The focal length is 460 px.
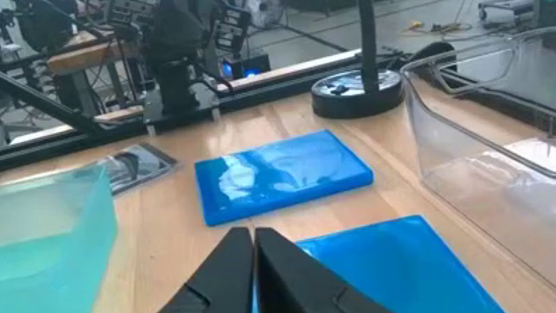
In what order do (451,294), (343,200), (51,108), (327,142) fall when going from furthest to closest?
(51,108) → (327,142) → (343,200) → (451,294)

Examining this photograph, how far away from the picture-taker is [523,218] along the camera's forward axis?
1.240 feet

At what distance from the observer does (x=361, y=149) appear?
540 millimetres

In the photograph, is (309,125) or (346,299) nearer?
(346,299)

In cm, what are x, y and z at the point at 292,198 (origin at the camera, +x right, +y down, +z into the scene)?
(1.3, 4.1, 45.1)

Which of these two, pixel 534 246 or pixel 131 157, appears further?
pixel 131 157

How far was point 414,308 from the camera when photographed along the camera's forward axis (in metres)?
0.299

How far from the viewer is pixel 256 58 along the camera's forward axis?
2.789 meters

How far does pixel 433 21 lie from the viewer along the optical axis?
4.509 metres

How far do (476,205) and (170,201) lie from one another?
0.982 feet

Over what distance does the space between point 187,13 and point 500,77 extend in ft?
1.274

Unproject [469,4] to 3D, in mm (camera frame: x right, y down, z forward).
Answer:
(1798, -1440, 4655)

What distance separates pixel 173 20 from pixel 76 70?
150.9 cm

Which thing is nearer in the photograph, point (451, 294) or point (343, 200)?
point (451, 294)

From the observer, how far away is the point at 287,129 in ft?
2.074

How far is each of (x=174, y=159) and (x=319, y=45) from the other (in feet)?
10.910

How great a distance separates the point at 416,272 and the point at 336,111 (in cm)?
33.8

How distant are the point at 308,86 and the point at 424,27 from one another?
13.192 feet

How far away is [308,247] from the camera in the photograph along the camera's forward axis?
0.370 metres

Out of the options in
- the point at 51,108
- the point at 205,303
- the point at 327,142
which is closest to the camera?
the point at 205,303

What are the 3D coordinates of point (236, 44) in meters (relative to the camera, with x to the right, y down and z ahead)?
(-0.058, -0.153, 0.623)

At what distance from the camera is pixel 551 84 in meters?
0.547

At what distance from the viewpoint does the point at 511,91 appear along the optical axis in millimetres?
569
